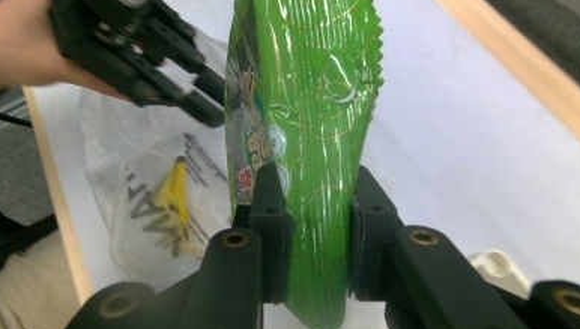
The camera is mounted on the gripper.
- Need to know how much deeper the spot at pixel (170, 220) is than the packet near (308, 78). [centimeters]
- Approximately 24.8 centimetres
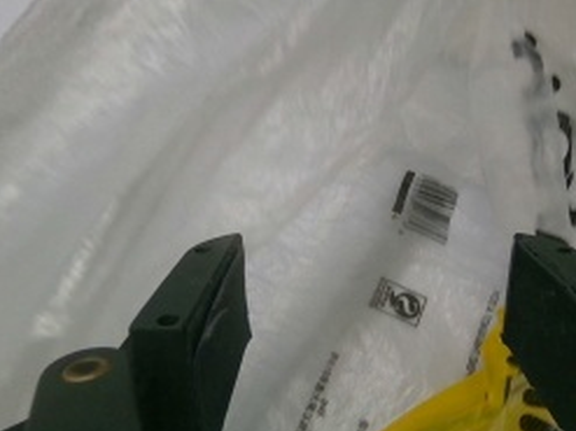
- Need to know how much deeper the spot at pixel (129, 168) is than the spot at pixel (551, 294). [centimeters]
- Approximately 14.6 centimetres
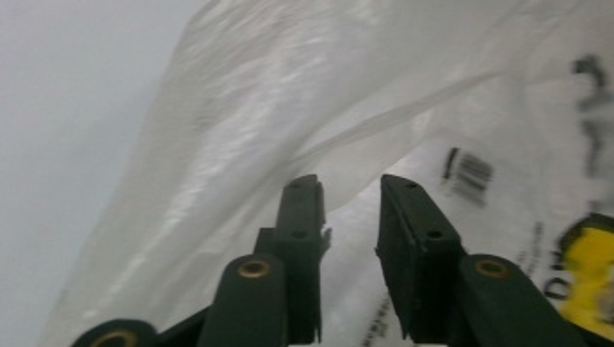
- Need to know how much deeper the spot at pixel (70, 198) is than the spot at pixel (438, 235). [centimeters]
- Approximately 11.5 centimetres
